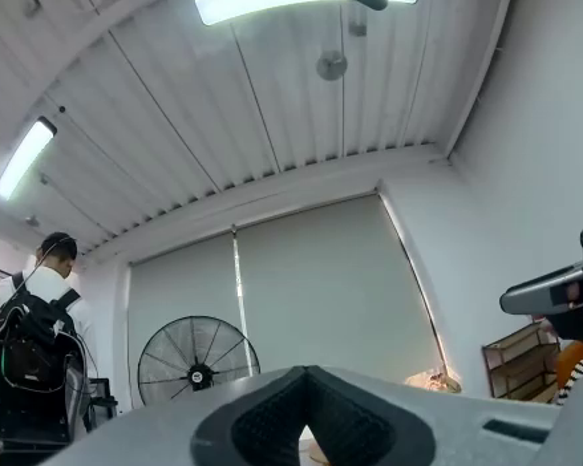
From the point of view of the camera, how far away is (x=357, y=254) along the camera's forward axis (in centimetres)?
197.6

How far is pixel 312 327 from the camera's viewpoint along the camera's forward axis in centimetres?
168.2

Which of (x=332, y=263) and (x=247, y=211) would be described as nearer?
(x=332, y=263)

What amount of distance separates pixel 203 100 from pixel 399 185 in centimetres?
206.6

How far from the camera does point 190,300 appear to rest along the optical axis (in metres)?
2.039

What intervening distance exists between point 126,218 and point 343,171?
9.100 feet

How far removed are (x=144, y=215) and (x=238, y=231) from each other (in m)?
1.321

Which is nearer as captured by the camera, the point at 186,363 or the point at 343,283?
the point at 186,363

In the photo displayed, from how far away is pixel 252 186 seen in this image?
7.559 ft

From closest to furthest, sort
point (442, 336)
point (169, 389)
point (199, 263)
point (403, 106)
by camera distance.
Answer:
point (169, 389)
point (442, 336)
point (403, 106)
point (199, 263)

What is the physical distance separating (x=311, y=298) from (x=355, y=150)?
5.663ft

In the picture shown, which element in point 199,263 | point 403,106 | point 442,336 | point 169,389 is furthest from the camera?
point 199,263

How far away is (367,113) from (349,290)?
176.4 centimetres

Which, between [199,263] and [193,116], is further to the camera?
[199,263]

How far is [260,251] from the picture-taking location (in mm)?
2183

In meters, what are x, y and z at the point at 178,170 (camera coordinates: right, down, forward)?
(-1.183, -0.686, 1.971)

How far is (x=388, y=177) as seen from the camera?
7.055 feet

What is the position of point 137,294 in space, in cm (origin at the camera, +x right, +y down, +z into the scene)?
(-209.0, 73.9, 223.3)

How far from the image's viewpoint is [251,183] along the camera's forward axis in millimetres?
2326

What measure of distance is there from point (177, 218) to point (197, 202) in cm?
31.7

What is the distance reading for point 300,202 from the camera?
7.653 feet

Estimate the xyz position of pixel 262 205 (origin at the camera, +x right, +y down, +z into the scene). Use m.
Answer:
(-0.335, -0.324, 2.302)

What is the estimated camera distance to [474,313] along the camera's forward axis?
1.263 m
